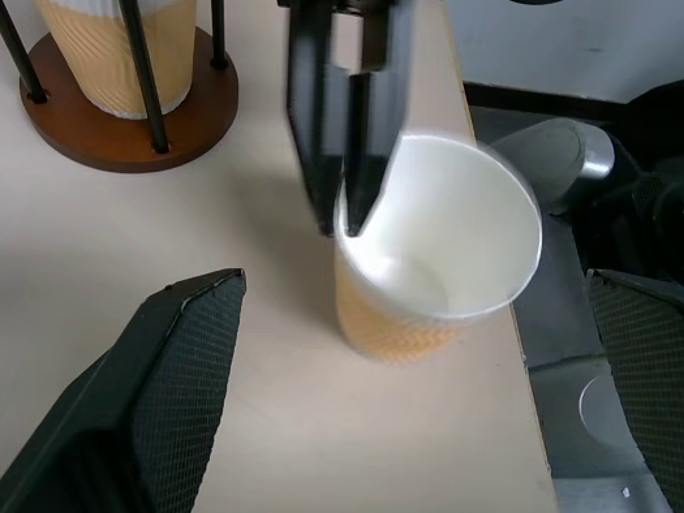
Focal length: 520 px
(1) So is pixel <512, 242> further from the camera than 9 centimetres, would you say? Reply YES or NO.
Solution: YES.
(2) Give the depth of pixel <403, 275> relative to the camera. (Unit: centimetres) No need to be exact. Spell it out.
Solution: Twenty-five centimetres.
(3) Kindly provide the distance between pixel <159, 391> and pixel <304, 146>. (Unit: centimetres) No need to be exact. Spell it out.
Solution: Nine centimetres.
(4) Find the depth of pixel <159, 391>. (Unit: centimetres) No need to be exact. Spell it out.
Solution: Seven centimetres.
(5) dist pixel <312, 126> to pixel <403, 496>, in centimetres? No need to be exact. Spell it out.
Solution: Seventeen centimetres.
